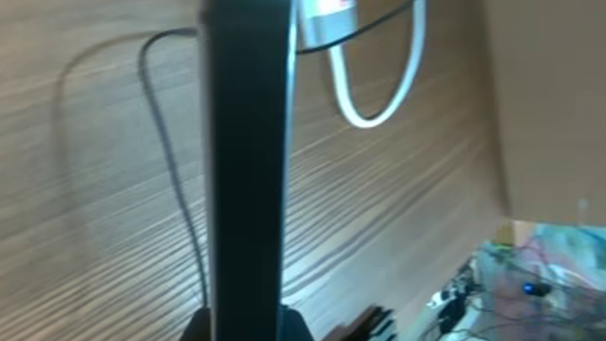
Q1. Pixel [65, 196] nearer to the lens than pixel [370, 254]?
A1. Yep.

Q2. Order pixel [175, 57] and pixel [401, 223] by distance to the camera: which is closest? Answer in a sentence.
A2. Pixel [175, 57] is closer to the camera.

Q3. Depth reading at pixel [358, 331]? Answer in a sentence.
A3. The depth is 64.2 centimeters.

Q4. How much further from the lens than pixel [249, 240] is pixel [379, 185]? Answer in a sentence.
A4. The gap is 60.6 centimeters.

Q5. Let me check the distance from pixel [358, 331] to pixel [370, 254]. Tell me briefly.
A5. Best guess: 8.7 centimeters.

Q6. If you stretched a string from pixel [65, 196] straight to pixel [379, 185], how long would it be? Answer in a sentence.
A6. It's about 38.6 centimeters.

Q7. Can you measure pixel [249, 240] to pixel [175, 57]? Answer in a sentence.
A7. That's roughly 40.0 centimeters.

